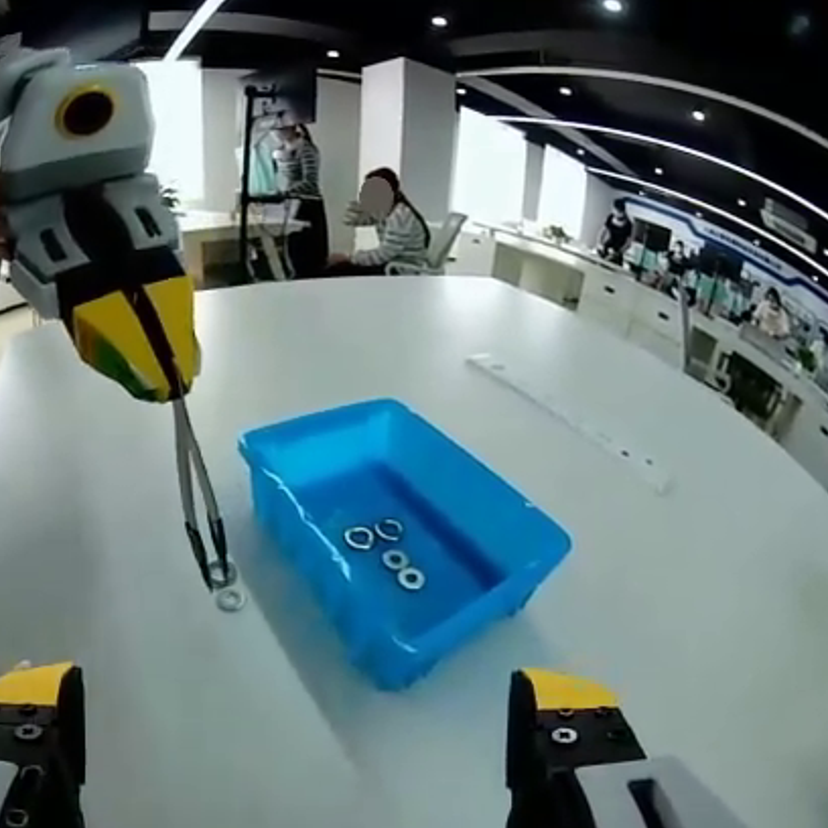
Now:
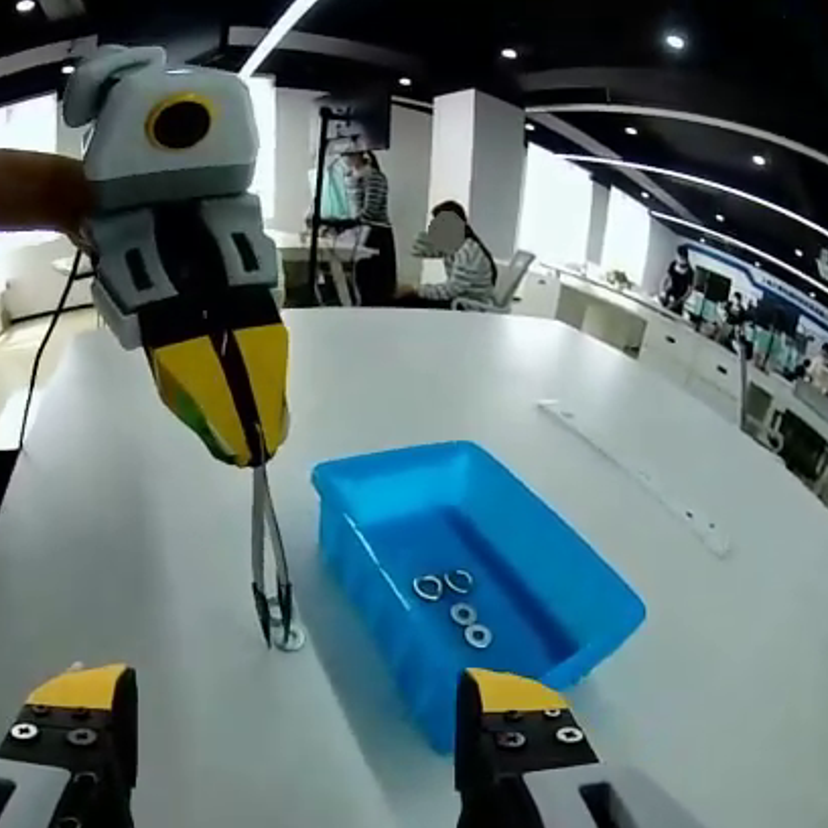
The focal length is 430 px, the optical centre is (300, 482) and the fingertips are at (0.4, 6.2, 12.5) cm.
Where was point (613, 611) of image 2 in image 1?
[539, 545]
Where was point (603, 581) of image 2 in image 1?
[527, 517]
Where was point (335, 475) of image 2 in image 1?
[262, 442]
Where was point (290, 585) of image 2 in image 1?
[223, 528]
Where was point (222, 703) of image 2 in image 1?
[172, 668]
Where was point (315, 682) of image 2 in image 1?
[260, 637]
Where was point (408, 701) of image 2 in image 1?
[348, 643]
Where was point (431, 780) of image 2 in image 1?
[375, 715]
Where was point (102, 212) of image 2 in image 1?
[17, 200]
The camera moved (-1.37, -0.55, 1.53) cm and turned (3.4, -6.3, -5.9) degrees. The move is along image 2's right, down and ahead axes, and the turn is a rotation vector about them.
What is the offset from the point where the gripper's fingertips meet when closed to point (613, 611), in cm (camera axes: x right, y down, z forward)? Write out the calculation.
In image 1: (539, 545)
Lens distortion: too large to triangulate
Estimated depth ≈ 17.0 cm
Right of the camera ≈ 16.0 cm
Down from the camera ≈ 6.6 cm
From the fingertips = (right, down, depth) − fingertips = (16.0, 6.6, 17.0) − (0.4, 6.2, 12.5) = (15.6, 0.4, 4.5) cm
Between the fingers? no
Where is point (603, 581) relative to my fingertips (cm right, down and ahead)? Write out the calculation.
In image 1: (527, 517)
Lens distortion: too large to triangulate
Estimated depth ≈ 17.9 cm
Right of the camera ≈ 15.8 cm
Down from the camera ≈ 5.2 cm
From the fingertips = (right, down, depth) − fingertips = (15.8, 5.2, 17.9) − (0.4, 6.2, 12.5) = (15.4, -1.0, 5.4) cm
Between the fingers? no
